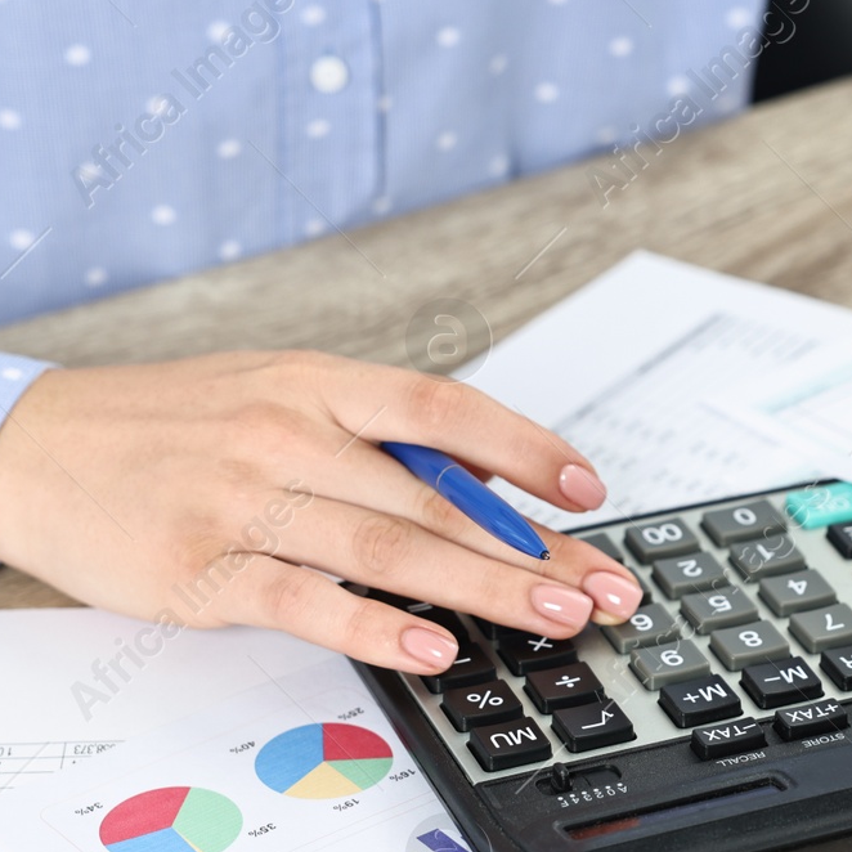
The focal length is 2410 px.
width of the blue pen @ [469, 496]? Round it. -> 1cm.
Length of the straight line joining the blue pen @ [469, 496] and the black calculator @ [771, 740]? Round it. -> 11cm.
